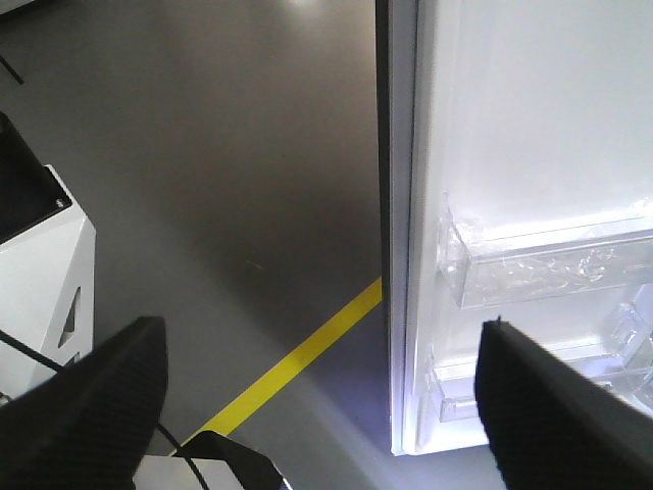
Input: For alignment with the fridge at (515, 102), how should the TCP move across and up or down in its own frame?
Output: Right: 13.2 cm, then up: 2.9 cm.
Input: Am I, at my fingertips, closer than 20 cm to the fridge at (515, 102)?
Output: No.
